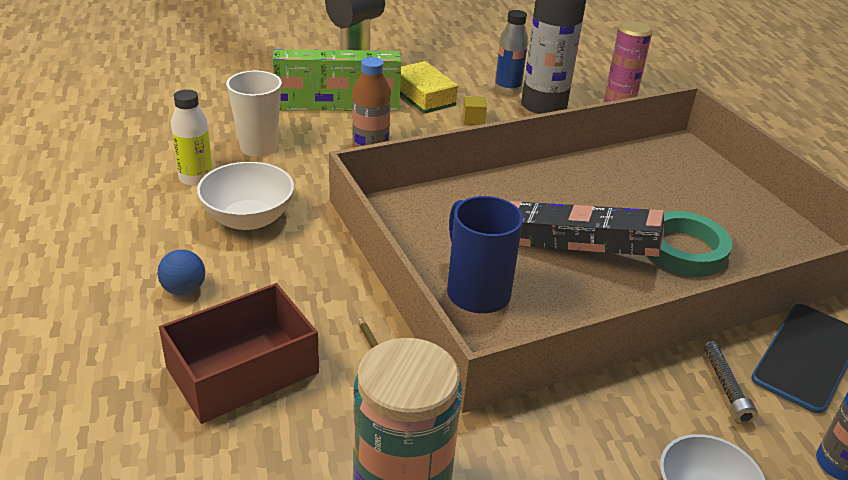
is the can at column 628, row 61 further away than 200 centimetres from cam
Nope.
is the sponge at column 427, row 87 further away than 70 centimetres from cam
Yep.
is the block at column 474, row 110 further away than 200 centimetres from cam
Nope.
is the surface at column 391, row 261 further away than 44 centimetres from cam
Yep.
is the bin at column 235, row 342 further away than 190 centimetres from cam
Nope.
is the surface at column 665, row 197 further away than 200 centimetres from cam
Nope.
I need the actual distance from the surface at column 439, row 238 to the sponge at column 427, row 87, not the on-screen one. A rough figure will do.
35 centimetres.
